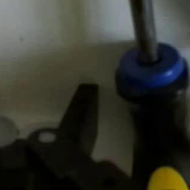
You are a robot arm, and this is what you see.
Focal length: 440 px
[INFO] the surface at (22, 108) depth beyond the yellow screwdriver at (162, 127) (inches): 1.3
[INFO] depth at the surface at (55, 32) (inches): 5.5
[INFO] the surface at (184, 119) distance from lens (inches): 5.5
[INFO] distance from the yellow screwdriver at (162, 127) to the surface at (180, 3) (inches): 1.5
